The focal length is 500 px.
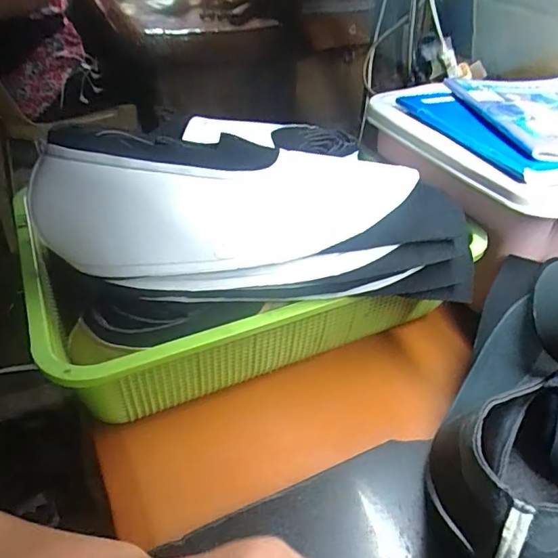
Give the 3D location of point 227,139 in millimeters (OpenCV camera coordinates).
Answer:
(-39, -106, 375)

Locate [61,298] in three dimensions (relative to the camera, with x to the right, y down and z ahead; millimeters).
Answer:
(-205, 19, 466)

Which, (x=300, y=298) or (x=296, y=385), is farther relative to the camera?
(x=296, y=385)

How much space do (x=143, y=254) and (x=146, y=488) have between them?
185mm

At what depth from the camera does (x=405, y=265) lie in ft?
1.214

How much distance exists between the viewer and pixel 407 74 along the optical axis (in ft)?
2.271

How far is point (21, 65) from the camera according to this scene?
100.7 cm

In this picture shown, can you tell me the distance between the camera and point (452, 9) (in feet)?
2.096

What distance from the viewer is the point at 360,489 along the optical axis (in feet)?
1.172

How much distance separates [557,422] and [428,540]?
0.128 meters

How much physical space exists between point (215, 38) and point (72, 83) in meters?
0.327

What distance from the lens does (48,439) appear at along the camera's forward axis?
3.002 ft

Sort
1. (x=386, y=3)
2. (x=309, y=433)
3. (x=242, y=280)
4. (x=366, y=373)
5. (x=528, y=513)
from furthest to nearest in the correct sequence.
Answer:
(x=386, y=3) → (x=366, y=373) → (x=309, y=433) → (x=242, y=280) → (x=528, y=513)

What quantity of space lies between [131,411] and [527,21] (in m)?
0.683

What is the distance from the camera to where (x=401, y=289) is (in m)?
0.387

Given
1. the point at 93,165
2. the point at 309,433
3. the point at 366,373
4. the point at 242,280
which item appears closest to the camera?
the point at 93,165

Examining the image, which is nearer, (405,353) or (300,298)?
(300,298)

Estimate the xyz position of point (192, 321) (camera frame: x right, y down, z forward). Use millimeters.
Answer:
(-64, 32, 369)

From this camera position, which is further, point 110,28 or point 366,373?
point 110,28

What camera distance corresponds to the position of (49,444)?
0.916 metres

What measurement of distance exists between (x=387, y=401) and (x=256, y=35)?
2.878ft

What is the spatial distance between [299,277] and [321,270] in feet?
0.055

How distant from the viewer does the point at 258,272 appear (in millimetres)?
360
